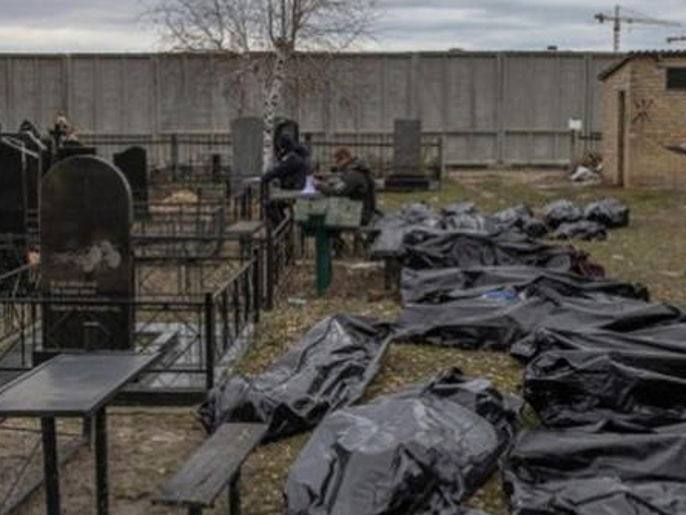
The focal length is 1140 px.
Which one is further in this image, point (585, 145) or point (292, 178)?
point (585, 145)

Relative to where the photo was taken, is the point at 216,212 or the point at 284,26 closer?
the point at 216,212

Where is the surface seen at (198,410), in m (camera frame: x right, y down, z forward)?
(-0.92, 0.98, 7.37)

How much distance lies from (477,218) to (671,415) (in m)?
8.67

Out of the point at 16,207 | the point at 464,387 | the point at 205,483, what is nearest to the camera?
the point at 205,483

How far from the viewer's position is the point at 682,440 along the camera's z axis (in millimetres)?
5463

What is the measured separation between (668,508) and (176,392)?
3917mm

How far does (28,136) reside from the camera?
14129 millimetres

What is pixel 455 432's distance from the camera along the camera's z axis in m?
5.79

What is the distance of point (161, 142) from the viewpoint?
2996cm

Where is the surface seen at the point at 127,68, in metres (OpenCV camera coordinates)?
(-6.45, -5.67, 34.61)

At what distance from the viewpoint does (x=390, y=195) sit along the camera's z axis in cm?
2410

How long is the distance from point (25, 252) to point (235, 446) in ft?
22.9

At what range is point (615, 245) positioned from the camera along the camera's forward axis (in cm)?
1461

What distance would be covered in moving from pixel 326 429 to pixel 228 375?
8.13 ft

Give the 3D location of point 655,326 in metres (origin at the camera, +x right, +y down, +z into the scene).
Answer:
(2.29, 0.51, 8.19)

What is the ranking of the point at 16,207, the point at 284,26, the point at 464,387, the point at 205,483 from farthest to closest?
the point at 284,26
the point at 16,207
the point at 464,387
the point at 205,483

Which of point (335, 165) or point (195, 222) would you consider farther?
point (195, 222)

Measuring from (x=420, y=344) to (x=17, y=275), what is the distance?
3426 mm

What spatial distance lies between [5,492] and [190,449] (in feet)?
3.72

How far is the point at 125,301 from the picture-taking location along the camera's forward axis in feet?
25.4

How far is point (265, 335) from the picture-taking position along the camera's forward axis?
31.1 feet

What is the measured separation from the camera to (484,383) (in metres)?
6.51
